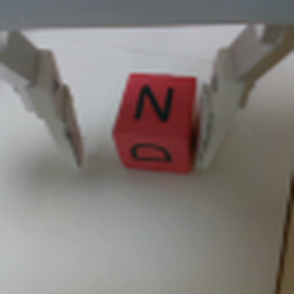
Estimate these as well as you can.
### Is the breadth of the pink block at pixel (148, 120) smaller than 70 millimetres? Yes or no?
Yes.

